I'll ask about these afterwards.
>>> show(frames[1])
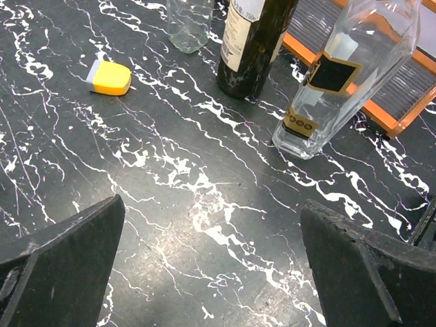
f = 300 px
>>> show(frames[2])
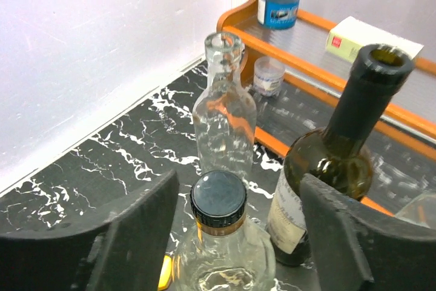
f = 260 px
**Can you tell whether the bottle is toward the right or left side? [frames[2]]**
Right

